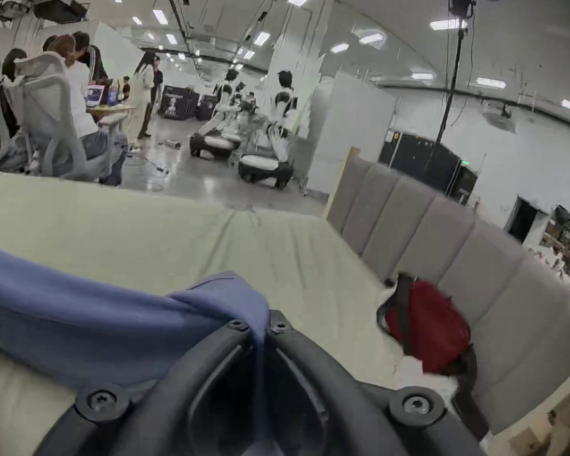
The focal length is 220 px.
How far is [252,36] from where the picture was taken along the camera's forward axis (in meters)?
5.197

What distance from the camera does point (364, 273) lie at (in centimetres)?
73.0

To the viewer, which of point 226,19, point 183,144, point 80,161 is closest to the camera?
point 80,161

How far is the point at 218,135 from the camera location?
350.5 centimetres

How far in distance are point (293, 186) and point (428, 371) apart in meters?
2.986

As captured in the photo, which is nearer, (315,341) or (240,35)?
(315,341)

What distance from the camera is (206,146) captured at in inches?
122.67

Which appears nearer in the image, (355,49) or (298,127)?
(298,127)

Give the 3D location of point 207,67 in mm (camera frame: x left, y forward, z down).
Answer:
(2398, 5605, -5138)

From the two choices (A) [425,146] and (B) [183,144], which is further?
(B) [183,144]

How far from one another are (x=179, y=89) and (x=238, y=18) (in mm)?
3087

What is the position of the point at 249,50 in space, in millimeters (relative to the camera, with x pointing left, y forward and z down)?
(1017, 5520, -5633)

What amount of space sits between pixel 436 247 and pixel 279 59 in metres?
5.823

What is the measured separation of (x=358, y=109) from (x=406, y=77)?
5949mm

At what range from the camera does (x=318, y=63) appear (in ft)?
9.135

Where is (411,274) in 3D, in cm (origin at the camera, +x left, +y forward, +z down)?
(-37.4, 58.6, 13.9)

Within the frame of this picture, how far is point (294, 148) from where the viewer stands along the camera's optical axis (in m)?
3.399

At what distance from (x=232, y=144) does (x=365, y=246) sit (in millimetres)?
3115

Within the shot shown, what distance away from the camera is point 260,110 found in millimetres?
2351

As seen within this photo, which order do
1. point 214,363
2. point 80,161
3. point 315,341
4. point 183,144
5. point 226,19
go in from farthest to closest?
point 226,19, point 183,144, point 80,161, point 315,341, point 214,363

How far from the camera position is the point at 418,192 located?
0.597 metres

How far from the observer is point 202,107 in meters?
6.014

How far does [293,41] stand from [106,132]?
17.785 ft
